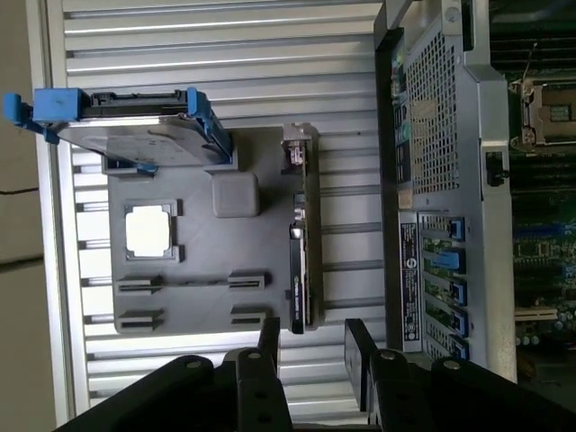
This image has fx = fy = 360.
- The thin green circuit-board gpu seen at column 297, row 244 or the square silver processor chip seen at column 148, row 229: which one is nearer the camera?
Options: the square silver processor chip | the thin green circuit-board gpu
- the thin green circuit-board gpu
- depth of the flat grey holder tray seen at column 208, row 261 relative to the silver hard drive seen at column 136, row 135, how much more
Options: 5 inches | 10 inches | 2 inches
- 5 inches
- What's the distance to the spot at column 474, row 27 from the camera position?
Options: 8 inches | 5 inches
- 8 inches
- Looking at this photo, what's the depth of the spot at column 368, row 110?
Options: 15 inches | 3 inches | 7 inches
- 15 inches
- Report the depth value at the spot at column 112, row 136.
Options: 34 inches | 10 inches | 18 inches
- 10 inches
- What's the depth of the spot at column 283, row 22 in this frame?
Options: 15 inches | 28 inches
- 15 inches
